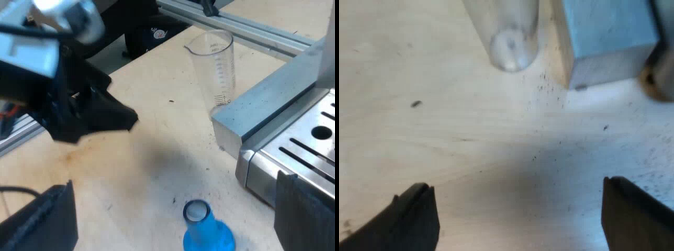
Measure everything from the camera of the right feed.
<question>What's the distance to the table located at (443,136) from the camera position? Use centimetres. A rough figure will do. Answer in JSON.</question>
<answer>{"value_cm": 25}</answer>
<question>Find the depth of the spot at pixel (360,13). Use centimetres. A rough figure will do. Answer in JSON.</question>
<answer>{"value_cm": 28}</answer>
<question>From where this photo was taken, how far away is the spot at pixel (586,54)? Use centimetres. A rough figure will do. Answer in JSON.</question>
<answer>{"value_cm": 19}</answer>
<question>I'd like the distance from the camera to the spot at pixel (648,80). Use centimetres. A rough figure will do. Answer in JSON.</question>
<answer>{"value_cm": 24}</answer>
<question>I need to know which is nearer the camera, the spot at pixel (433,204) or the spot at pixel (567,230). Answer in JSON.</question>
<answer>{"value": "spot at pixel (433,204)"}</answer>
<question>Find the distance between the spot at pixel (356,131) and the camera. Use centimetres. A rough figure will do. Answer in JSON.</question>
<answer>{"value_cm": 26}</answer>
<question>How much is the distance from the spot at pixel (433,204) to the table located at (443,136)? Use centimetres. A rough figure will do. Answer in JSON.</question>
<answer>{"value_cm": 14}</answer>
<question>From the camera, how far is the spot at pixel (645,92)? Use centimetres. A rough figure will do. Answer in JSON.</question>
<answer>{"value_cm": 24}</answer>
